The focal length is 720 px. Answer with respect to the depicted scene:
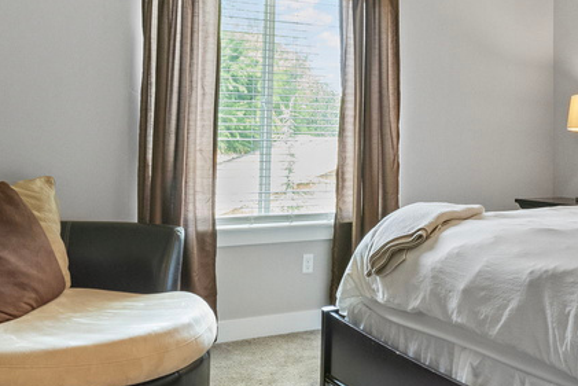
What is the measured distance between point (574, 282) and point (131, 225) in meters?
2.34

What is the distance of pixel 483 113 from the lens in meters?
4.89

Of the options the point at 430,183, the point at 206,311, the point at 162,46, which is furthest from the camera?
the point at 430,183

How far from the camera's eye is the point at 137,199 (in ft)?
13.3

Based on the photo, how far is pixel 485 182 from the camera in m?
4.93

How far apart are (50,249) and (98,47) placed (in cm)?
116

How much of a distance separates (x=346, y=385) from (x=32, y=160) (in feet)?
6.54

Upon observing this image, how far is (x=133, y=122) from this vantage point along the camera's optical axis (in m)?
4.13

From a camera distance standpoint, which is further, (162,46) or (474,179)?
(474,179)

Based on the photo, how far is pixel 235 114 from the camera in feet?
14.3

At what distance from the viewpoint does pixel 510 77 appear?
196 inches

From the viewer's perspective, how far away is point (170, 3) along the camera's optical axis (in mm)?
4035

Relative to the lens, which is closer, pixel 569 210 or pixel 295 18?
pixel 569 210

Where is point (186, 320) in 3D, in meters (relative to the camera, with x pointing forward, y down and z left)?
(2.98, 0.49, 0.37)

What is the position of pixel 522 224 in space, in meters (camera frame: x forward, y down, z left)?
(2.71, 0.13, -0.91)

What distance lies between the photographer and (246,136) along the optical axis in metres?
4.40

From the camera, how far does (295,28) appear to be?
4.48 metres

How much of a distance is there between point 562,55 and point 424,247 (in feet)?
9.91

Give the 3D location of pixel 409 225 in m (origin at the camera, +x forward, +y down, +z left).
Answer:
(2.77, 0.13, -0.47)

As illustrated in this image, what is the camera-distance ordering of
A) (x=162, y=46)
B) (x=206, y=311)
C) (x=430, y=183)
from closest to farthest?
(x=206, y=311)
(x=162, y=46)
(x=430, y=183)

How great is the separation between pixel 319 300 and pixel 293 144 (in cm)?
97

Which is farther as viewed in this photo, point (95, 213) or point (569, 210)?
point (95, 213)

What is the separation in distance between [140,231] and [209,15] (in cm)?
127
